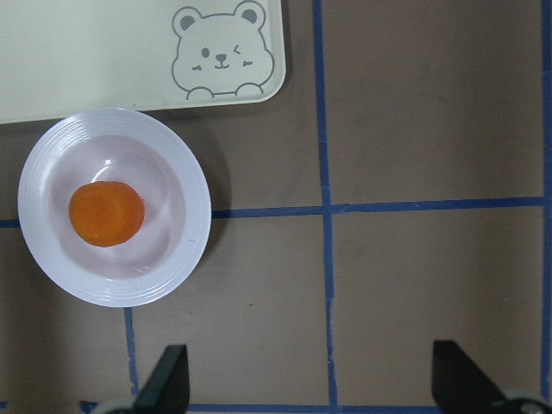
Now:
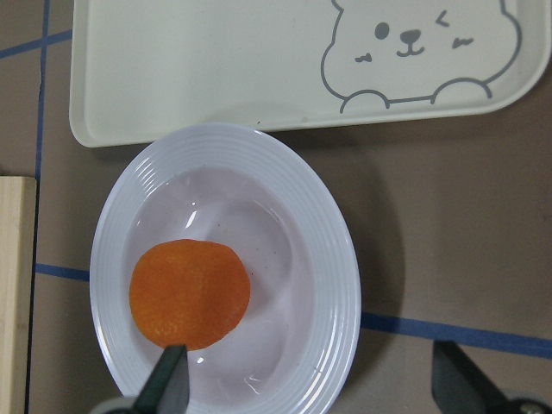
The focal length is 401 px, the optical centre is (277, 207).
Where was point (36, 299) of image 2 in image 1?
out of view
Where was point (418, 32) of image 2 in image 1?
[225, 55]
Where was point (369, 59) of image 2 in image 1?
[200, 69]
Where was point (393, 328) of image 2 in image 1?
[228, 215]
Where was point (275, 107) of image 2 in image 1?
[145, 95]
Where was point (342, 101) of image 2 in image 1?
[187, 93]
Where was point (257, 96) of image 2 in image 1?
[131, 87]
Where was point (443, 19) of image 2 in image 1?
[237, 49]
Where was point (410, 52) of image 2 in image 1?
[221, 66]
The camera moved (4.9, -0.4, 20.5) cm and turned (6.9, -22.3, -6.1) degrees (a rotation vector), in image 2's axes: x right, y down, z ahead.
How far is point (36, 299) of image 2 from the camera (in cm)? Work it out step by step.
Match in image 1: out of view, so can't triangulate
Depth ≈ 41.4 cm
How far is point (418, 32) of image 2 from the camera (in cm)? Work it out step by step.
Match in image 1: (225, 55)
Lens distortion: small
Without the rotation = (225, 55) rotated by (-6.9, 22.3, 6.1) degrees = (397, 108)
Parallax in y = 108 − 32 = 76 px
Pixels from centre = 108 − 207 = -99 px
Depth = (focal length × move down − pixels from centre × move ahead) / parallax = (401 × (-0.4) − (-99) × 20.5) / 76 = (-160.4 − (-2029.5)) / 76 = 1869.1 / 76 = 24.6 cm
